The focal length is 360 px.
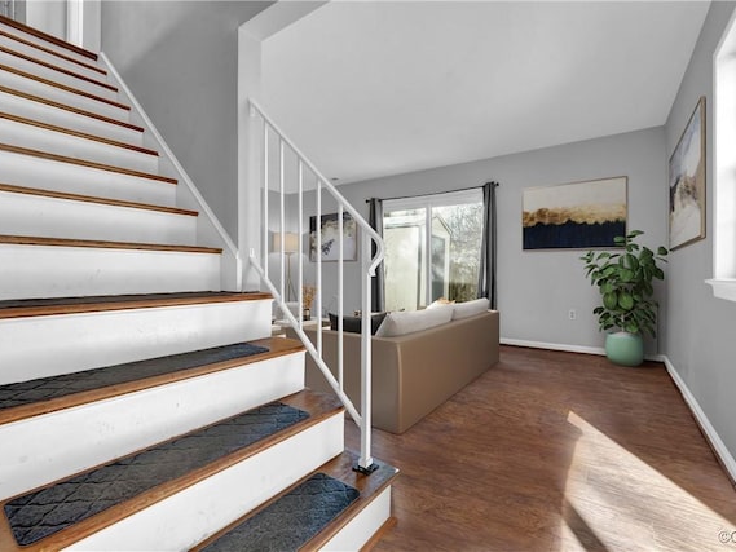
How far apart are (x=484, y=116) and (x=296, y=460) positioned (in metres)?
3.61

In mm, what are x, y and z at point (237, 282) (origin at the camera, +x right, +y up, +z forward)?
(-669, -33, 1904)

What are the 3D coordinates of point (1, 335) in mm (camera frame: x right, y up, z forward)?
(-1017, -166, 1060)

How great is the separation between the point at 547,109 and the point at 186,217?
3.39 m

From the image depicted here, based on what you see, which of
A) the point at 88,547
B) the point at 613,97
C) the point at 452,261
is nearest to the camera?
the point at 88,547

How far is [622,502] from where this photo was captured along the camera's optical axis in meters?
1.50

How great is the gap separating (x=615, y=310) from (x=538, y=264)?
113cm

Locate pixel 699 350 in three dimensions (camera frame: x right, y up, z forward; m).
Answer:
(2.25, -0.51, 2.35)

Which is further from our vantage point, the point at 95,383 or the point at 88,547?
the point at 95,383

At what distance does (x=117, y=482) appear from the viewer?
949mm

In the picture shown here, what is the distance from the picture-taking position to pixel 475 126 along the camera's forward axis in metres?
3.92

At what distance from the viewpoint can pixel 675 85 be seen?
302 cm

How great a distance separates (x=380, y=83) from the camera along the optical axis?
3.08 meters

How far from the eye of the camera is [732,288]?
1.61m

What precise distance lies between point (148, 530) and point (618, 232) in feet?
16.1

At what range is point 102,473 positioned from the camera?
38.9 inches

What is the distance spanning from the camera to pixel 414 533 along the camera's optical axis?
4.48ft

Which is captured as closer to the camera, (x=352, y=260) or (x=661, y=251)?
(x=661, y=251)

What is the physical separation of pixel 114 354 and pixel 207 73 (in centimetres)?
166

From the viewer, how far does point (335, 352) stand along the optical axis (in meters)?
2.53

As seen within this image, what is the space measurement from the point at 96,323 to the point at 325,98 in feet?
9.43

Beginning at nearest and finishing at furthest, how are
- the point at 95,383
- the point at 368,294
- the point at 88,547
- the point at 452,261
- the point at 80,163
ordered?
the point at 88,547 → the point at 95,383 → the point at 368,294 → the point at 80,163 → the point at 452,261
